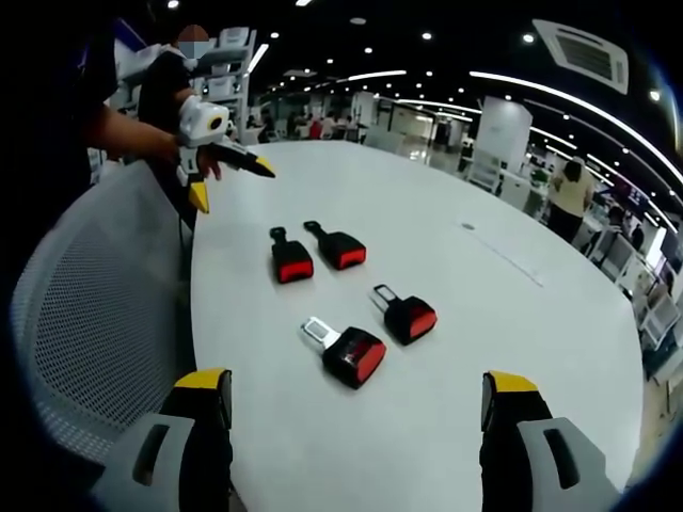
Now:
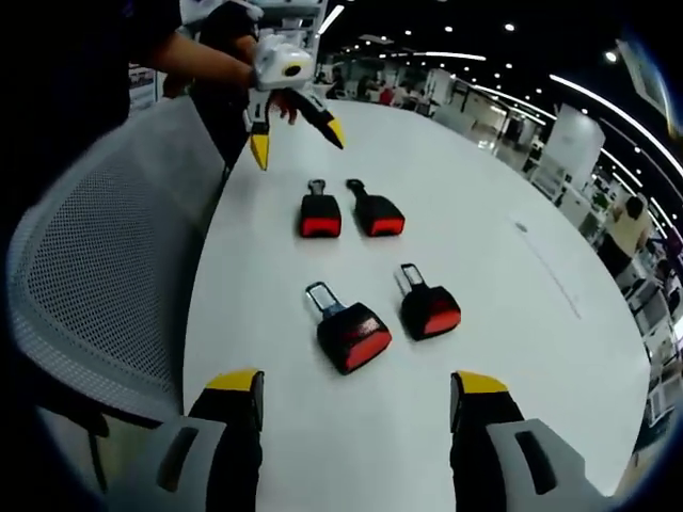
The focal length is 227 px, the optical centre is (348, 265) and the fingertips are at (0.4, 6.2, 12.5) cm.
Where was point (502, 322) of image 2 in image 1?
[473, 312]
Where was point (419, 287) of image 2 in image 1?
[395, 301]
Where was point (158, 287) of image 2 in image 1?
[159, 354]
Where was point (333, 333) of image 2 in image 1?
[338, 357]
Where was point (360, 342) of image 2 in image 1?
[362, 358]
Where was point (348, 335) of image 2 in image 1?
[351, 355]
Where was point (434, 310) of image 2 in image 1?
[413, 317]
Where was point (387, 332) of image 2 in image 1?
[382, 344]
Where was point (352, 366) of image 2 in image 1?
[361, 380]
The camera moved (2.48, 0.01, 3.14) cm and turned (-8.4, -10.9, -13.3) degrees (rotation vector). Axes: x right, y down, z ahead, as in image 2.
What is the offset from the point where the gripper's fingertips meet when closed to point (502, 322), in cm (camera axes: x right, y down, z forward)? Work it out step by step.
Same point in image 1: (473, 312)
Lens distortion: too large to triangulate
Depth by eye ≈ 23.2 cm
Right of the camera ≈ 19.3 cm
Down from the camera ≈ 7.2 cm
From the fingertips = (right, down, depth) − fingertips = (19.3, 7.2, 23.2) − (0.4, 6.2, 12.5) = (18.9, 1.0, 10.7) cm
Would the fingertips close on that exact spot? no
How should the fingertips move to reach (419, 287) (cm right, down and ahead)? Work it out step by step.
Same point in image 1: (395, 301)
Lens distortion: too large to triangulate
Depth by eye ≈ 22.8 cm
Right of the camera ≈ 7.4 cm
Down from the camera ≈ 2.3 cm
From the fingertips = (right, down, depth) − fingertips = (7.4, 2.3, 22.8) − (0.4, 6.2, 12.5) = (7.0, -3.9, 10.3) cm
Would the fingertips close on that exact spot? no
